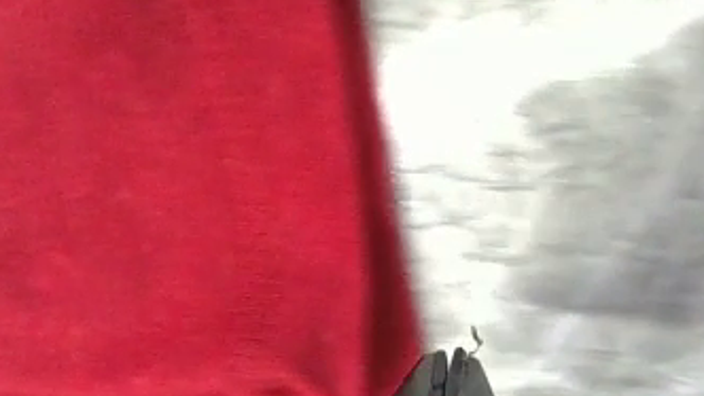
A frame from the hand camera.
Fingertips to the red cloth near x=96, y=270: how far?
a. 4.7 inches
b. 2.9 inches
b. 2.9 inches
